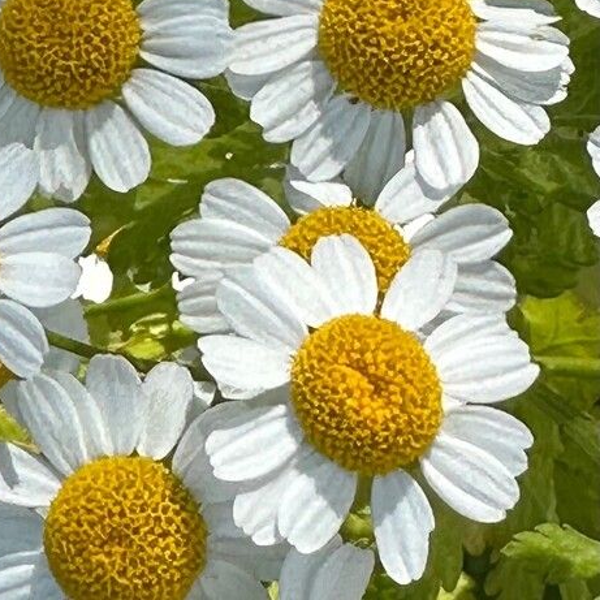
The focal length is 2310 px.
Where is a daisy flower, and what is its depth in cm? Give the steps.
Location: (361, 400)
Edge pixels: (218, 301), (517, 493)
Apparent span = sqrt((517 - 218)^2 + (493 - 301)^2) = 355 px
Physical span ≈ 1.9 cm
Distance = focal length * physical span / apparent span = 2310 * 1.9 / 355 = 12.4 cm
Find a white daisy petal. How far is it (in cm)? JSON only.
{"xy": [401, 525], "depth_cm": 12.3}
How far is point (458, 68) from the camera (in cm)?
13.2
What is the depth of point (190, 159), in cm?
14.5
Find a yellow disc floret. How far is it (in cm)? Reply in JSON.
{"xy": [366, 393], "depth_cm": 12.3}
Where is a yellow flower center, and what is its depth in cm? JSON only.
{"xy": [397, 31], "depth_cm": 13.0}
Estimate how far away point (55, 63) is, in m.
0.132
